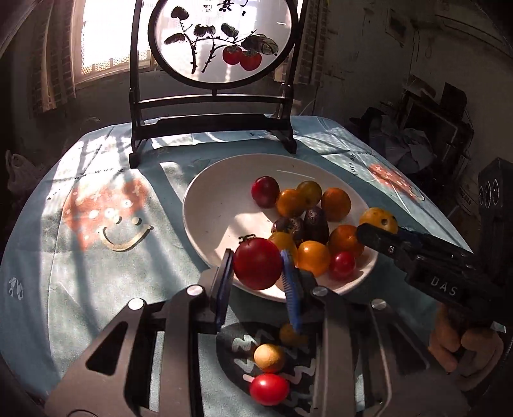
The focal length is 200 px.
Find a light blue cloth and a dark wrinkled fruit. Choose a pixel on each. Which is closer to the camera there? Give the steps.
Light blue cloth: pixel (96, 283), depth ≈ 15.0 cm
Dark wrinkled fruit: pixel (292, 226), depth ≈ 22.0 cm
Compare the depths: 15.0 < 22.0
Answer: light blue cloth
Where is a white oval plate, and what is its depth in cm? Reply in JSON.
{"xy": [220, 212], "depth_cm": 25.4}
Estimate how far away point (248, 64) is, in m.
0.330
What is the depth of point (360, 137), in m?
1.049
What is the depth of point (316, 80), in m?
0.839
